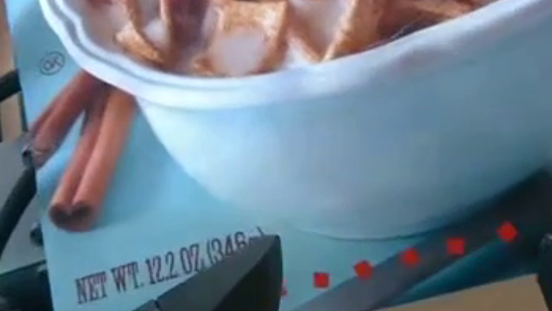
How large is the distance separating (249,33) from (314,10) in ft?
0.06

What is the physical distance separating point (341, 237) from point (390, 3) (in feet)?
0.18

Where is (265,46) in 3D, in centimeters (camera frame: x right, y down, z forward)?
(-0.2, -2.7, 12.9)

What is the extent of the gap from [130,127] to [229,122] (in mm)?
37

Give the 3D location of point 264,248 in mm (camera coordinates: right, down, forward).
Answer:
(-2, 18, 98)

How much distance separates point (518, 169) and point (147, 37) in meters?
0.10

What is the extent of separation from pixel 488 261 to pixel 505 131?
29 millimetres

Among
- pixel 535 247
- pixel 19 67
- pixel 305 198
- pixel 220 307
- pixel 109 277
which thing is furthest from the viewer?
pixel 19 67

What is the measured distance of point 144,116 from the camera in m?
0.15

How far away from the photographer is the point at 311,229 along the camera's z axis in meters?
0.12

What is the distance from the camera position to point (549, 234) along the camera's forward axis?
99 millimetres

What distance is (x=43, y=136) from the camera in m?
0.17

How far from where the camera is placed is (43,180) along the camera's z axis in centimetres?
16.2

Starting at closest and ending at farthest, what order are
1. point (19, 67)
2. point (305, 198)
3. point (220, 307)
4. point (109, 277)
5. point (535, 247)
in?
point (220, 307)
point (535, 247)
point (305, 198)
point (109, 277)
point (19, 67)

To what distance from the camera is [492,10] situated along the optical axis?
0.10 meters

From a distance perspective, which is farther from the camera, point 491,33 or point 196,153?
point 196,153

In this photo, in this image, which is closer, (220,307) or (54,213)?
(220,307)

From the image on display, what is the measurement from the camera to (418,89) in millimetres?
109

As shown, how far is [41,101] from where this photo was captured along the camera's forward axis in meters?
0.17

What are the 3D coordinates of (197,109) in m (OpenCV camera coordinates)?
(-0.019, -0.011, 0.134)

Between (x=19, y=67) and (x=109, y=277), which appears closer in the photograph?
(x=109, y=277)

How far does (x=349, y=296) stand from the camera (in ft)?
0.39

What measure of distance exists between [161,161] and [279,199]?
0.04 metres
